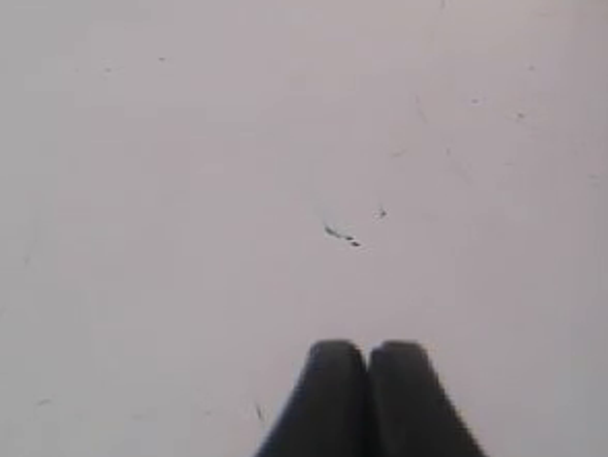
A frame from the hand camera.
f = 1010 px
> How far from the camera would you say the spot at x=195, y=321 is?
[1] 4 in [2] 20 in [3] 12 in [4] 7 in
[3]
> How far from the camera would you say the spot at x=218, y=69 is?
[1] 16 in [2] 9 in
[1]
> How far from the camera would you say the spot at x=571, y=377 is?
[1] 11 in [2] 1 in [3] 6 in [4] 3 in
[1]
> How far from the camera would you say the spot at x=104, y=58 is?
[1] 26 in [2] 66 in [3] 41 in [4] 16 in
[4]
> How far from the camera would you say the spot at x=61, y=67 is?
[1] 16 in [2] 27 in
[1]
